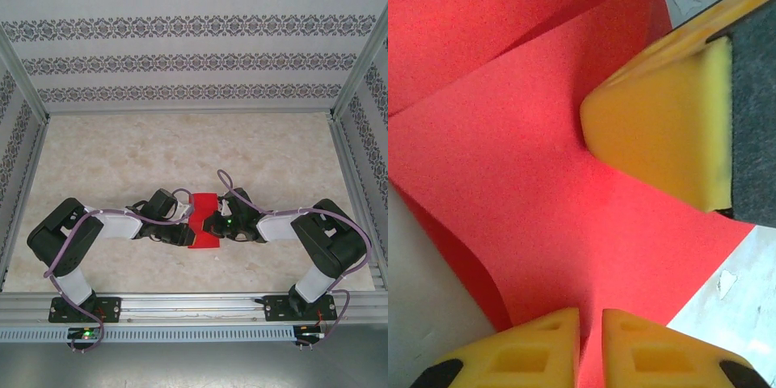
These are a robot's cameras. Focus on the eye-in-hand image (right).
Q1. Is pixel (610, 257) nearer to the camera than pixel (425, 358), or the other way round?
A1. pixel (425, 358)

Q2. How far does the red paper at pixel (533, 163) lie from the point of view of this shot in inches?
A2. 3.2 inches

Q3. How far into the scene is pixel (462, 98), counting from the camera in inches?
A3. 2.8 inches

